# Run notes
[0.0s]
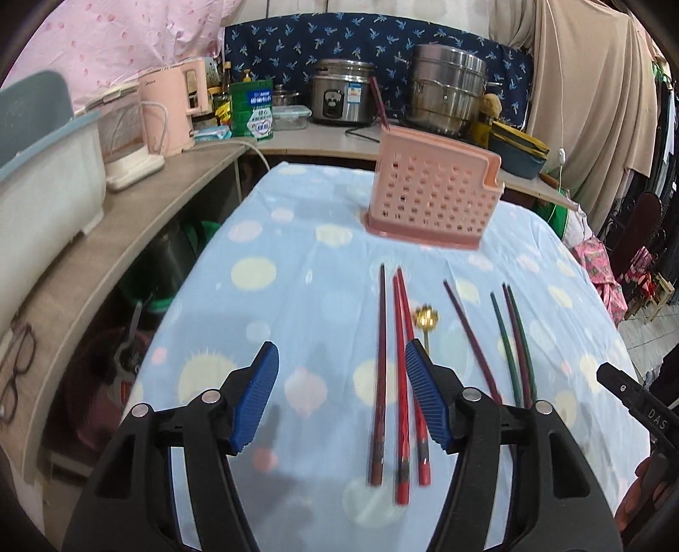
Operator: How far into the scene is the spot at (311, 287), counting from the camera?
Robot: 11.0 inches
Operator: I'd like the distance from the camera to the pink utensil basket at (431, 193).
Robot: 12.4 inches
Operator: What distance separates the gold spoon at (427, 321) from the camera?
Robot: 9.8 inches
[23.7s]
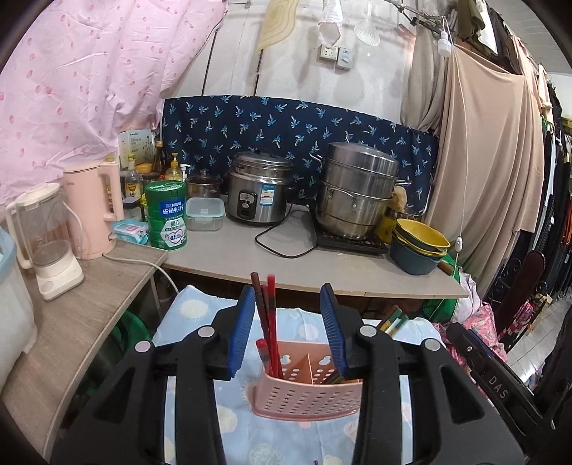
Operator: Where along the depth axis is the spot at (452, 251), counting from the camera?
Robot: 42.2 inches
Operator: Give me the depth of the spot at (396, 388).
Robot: 2.0 inches
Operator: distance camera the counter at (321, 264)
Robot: 26.6 inches
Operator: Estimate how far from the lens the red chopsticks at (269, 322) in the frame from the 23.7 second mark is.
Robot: 9.1 inches
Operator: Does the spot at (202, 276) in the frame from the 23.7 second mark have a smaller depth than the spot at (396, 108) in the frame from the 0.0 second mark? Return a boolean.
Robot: true
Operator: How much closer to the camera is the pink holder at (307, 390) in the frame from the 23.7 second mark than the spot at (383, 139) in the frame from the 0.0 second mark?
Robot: 3.0 inches
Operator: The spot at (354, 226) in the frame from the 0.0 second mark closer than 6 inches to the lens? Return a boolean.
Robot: false
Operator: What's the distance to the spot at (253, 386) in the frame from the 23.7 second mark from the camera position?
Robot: 11.9 inches
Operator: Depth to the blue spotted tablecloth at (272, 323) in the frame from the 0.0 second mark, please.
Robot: 9.5 inches
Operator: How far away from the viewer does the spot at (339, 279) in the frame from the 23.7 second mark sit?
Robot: 24.3 inches
